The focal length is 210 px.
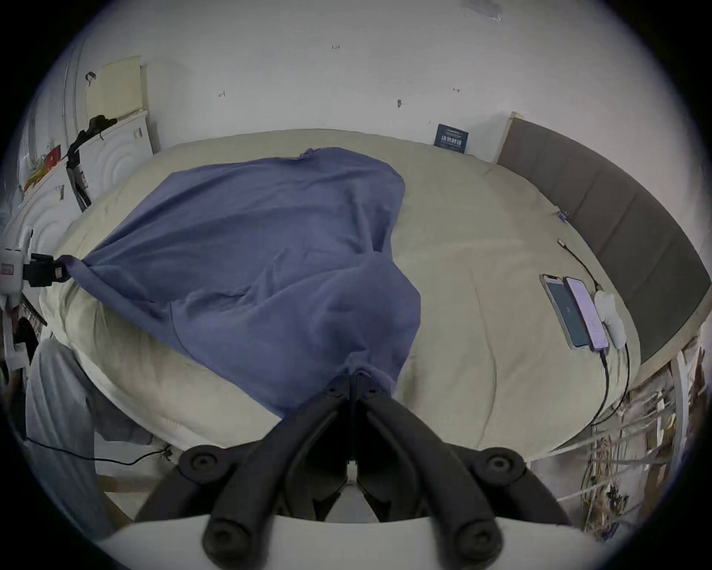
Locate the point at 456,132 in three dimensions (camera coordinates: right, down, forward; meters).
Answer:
(0.526, -0.803, 0.836)

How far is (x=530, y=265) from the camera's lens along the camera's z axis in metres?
0.29

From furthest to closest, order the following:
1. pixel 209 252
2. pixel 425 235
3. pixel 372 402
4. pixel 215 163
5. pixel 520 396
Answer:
pixel 215 163 → pixel 425 235 → pixel 209 252 → pixel 520 396 → pixel 372 402

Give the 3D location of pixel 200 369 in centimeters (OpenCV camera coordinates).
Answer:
(-14.7, 7.9, 15.4)

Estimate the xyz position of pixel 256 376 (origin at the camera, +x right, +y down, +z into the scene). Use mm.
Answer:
(-81, 74, 148)

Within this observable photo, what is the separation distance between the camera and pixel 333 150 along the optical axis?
15.58 inches

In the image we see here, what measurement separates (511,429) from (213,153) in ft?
3.30

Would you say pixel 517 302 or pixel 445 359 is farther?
pixel 517 302

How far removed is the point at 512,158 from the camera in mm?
699

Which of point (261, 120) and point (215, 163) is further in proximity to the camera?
point (261, 120)

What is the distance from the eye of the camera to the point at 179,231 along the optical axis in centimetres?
24.3

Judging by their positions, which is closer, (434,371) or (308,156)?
(434,371)

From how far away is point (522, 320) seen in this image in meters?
0.22

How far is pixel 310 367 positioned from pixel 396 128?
45.15 inches

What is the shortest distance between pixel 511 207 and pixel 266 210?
0.55 m

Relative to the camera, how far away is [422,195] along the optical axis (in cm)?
37.8

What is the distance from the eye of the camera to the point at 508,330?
0.21 meters

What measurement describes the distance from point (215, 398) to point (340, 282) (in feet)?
0.52

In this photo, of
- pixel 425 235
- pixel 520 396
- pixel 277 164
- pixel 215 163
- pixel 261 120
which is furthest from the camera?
pixel 261 120

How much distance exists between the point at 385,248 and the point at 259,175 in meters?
0.31

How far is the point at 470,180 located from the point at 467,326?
0.49m

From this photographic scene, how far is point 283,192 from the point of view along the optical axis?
32.7 centimetres

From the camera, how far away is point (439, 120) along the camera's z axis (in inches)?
31.74
